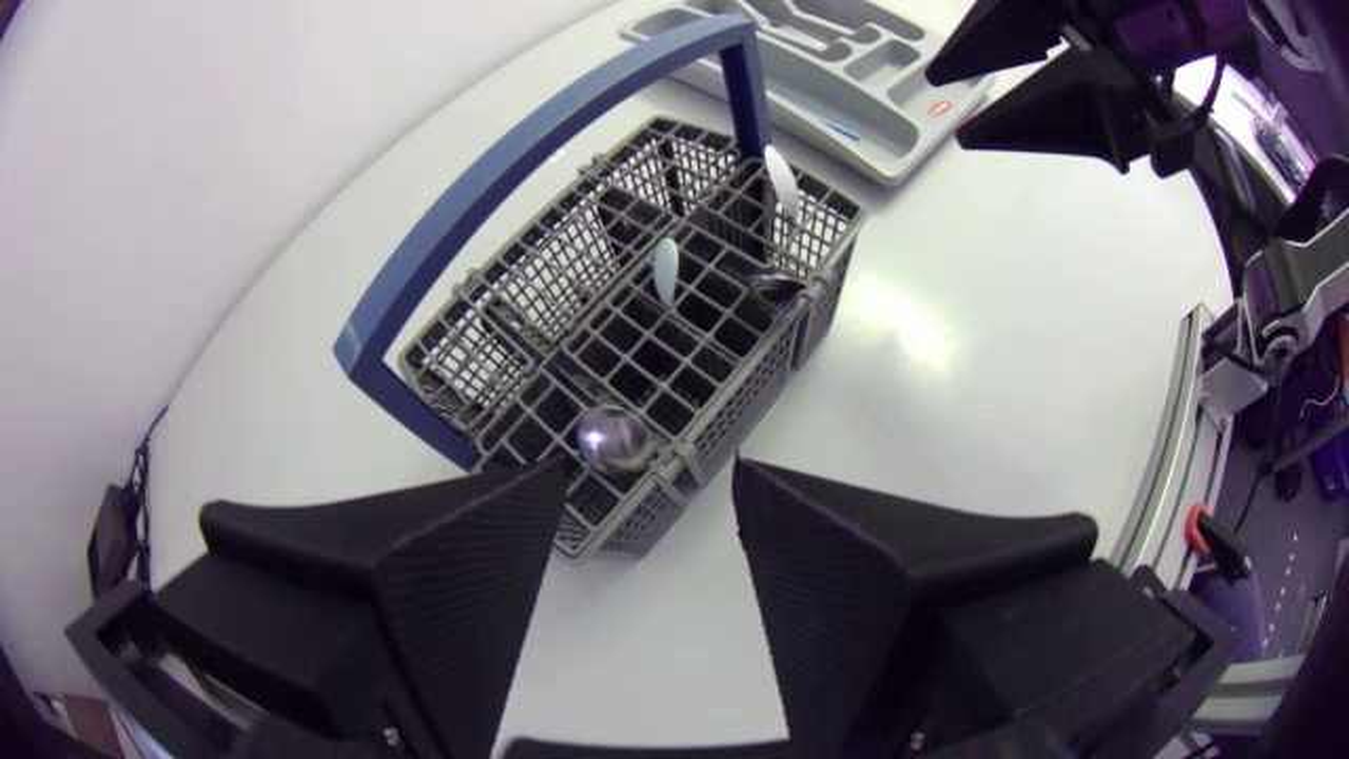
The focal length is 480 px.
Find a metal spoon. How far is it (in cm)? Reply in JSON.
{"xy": [616, 443], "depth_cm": 17.5}
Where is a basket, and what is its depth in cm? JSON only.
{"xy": [658, 359], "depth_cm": 21.9}
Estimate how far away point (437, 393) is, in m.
0.214
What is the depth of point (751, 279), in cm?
21.0
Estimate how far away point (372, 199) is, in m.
0.503
